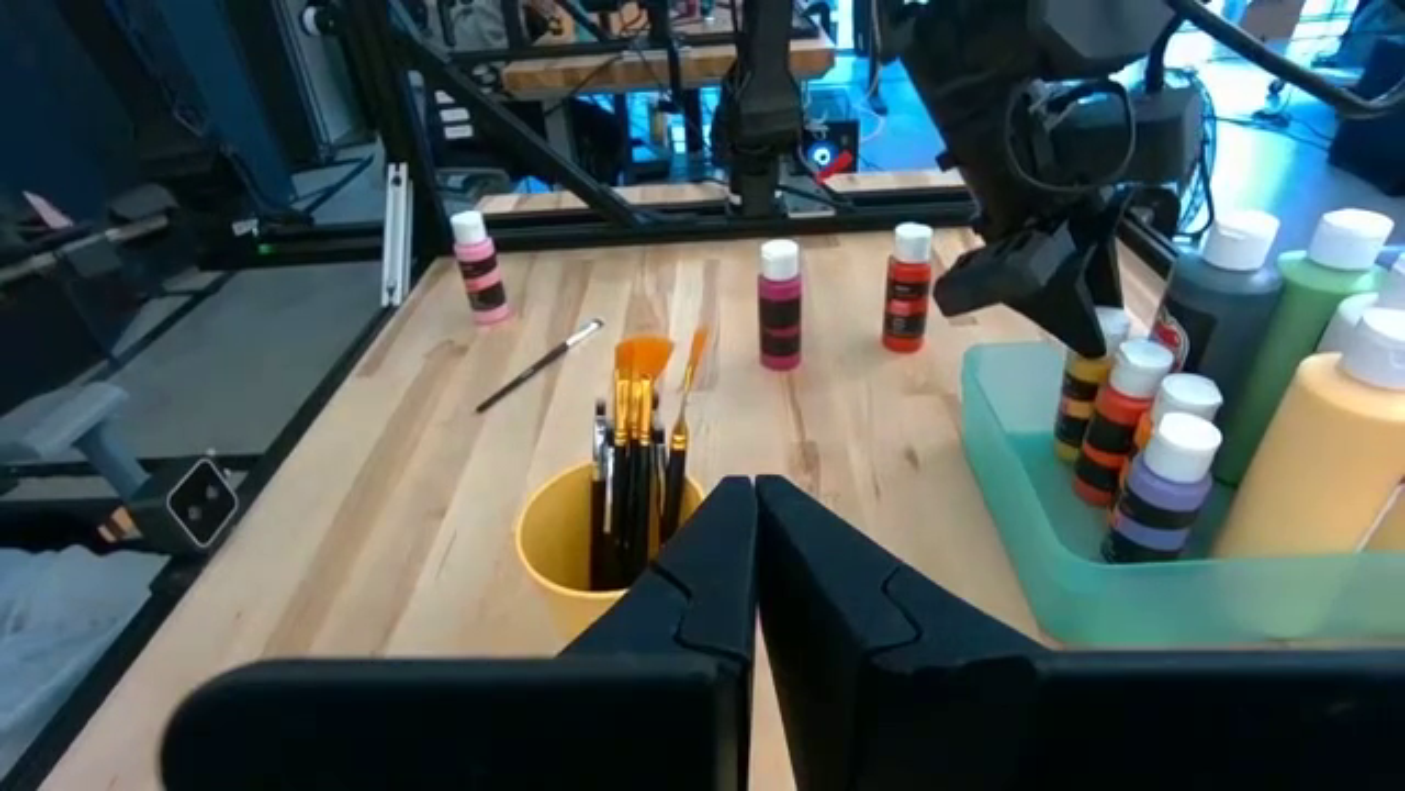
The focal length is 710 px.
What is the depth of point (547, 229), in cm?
79.9
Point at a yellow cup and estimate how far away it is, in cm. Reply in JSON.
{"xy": [554, 524], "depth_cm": 32.2}
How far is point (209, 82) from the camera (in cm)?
299.8
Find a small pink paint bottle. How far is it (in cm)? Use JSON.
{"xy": [475, 251], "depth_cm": 62.0}
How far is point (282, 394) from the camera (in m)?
2.102
